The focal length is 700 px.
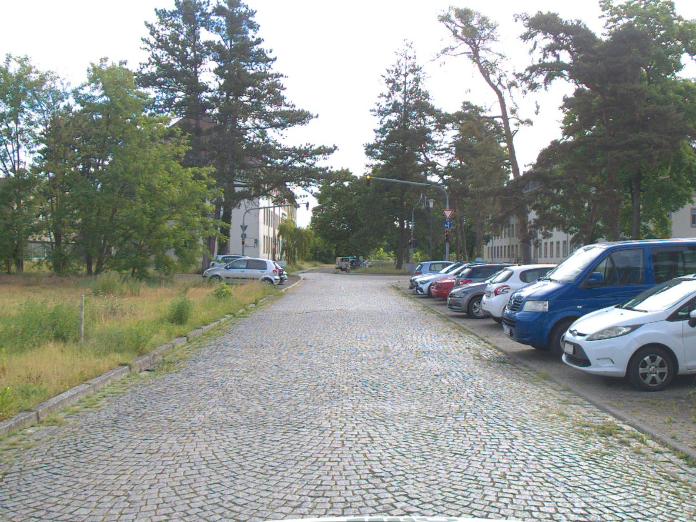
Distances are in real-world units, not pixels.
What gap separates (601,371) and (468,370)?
1895 millimetres

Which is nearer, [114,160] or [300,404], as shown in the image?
[300,404]

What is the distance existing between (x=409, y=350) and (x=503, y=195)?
25338 mm

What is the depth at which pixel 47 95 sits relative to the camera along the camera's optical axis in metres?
30.8

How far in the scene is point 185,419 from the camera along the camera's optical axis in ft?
23.2

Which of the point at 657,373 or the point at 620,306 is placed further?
the point at 620,306

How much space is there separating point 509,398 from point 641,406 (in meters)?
1.47

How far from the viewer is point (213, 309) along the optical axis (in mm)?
18138

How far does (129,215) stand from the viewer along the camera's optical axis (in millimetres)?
30965

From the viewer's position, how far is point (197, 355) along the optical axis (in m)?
11.9

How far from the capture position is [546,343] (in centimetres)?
1155

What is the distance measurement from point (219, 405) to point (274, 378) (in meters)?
1.62

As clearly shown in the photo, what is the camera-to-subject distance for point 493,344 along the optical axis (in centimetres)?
1390

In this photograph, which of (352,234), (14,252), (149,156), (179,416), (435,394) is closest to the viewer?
(179,416)

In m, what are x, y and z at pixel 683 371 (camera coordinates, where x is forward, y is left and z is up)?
(9.07, -4.38, -1.38)

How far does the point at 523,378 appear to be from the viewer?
988cm

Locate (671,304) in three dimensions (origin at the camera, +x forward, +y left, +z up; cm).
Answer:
(931, -433, -56)

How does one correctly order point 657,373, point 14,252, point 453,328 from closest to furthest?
point 657,373, point 453,328, point 14,252

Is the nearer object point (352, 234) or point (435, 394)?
point (435, 394)

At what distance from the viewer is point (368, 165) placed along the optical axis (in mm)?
79305

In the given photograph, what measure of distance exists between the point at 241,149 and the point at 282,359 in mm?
42556

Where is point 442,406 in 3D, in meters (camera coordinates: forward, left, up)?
(7.66, -1.03, -1.51)

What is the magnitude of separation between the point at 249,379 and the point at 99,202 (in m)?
23.7
